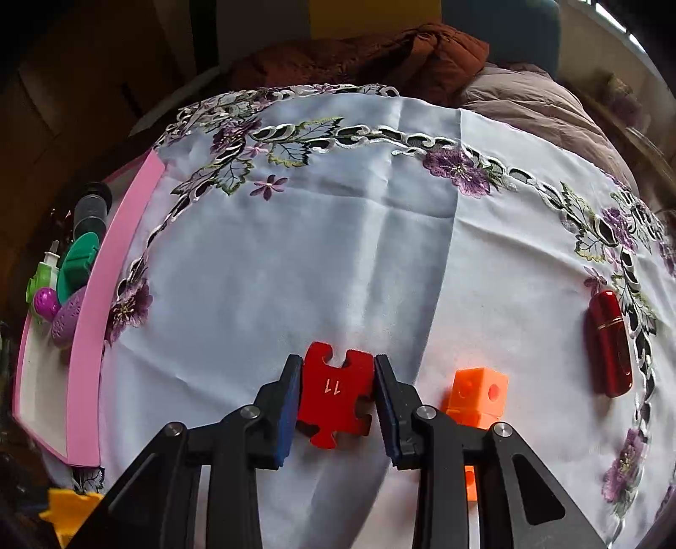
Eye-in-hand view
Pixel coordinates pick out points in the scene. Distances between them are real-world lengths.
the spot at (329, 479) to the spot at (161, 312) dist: 0.137 meters
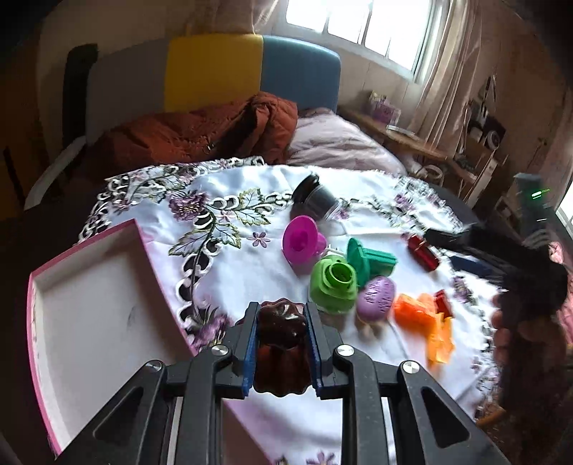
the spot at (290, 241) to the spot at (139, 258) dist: 0.184 meters
